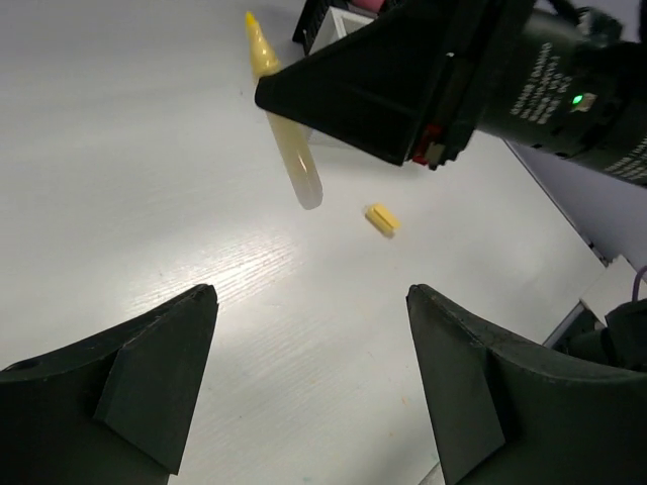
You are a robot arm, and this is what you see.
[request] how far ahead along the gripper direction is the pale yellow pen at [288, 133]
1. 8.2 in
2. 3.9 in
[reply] 2
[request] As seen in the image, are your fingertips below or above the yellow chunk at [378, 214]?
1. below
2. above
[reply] 1
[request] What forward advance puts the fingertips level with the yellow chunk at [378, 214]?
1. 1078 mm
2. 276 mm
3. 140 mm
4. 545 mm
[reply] 2
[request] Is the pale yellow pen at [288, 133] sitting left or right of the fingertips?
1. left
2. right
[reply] 1
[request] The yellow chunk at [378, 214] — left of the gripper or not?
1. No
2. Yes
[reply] 1
